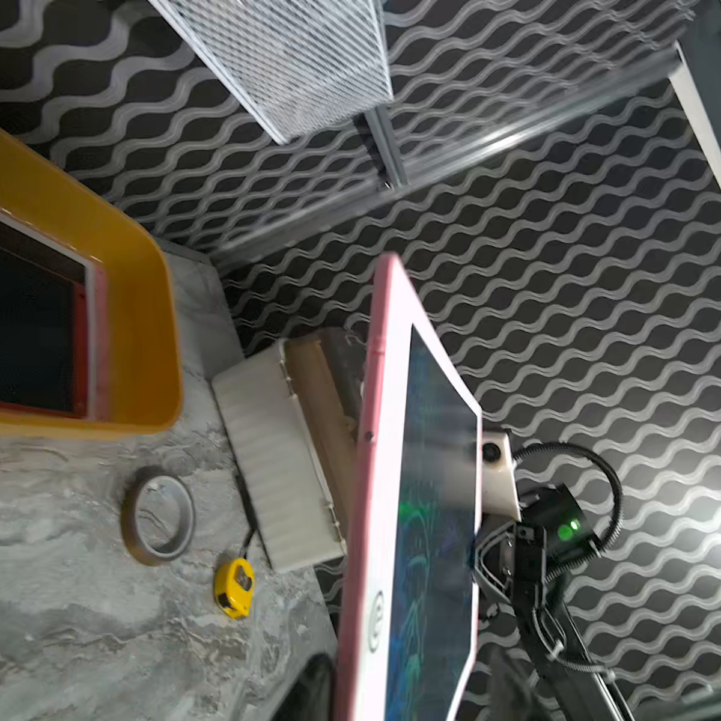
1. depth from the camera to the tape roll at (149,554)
41.6 cm.
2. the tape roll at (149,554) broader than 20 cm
No
